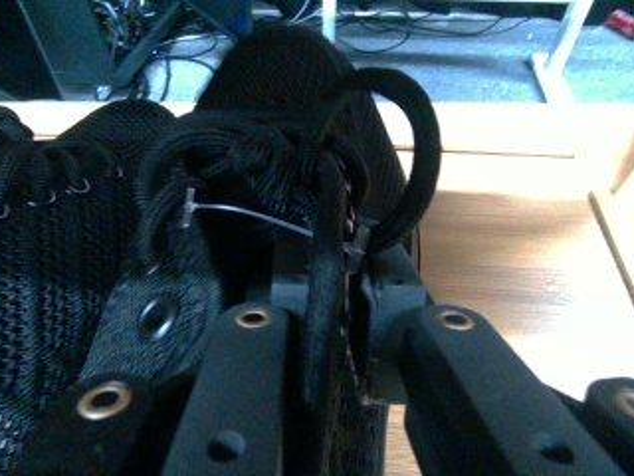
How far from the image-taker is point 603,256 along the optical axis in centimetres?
21.9

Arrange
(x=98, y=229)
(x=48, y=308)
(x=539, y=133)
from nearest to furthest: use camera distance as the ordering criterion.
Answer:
(x=48, y=308), (x=98, y=229), (x=539, y=133)

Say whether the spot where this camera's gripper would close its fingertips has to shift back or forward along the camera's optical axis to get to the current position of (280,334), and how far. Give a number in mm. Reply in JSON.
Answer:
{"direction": "back", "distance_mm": 42}

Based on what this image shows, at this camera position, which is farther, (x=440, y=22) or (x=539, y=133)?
(x=440, y=22)

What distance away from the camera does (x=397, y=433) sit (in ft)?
0.543

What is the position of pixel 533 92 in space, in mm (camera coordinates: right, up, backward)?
(719, 485, -1464)

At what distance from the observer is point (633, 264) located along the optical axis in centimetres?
21.1

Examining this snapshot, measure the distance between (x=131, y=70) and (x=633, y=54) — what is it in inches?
71.38

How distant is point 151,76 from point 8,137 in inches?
65.09

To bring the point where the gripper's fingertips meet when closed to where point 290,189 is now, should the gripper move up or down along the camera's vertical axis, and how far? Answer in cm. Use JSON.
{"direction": "up", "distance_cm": 1.8}

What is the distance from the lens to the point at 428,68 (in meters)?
1.568

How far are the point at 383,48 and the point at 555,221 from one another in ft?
5.260

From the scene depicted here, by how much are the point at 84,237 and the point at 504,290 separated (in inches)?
7.15

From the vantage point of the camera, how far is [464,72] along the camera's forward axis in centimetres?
155.0

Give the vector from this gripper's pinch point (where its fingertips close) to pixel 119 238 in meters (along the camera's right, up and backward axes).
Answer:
(-0.076, 0.006, -0.044)

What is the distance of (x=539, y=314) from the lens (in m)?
0.200

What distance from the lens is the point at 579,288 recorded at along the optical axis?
20.8 centimetres

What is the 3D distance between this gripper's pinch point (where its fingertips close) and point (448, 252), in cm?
12.6

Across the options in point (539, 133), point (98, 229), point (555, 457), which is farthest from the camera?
point (539, 133)

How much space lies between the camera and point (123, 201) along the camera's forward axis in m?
0.162

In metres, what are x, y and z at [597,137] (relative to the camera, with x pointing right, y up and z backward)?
(0.171, 0.061, -0.272)

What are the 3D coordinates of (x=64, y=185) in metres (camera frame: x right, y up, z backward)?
(-0.087, 0.018, -0.143)

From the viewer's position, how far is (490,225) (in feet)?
0.765

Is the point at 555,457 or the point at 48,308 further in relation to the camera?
the point at 48,308

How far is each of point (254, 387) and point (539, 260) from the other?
19.9 centimetres

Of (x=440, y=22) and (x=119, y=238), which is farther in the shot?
(x=440, y=22)

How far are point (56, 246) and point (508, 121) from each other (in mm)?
267
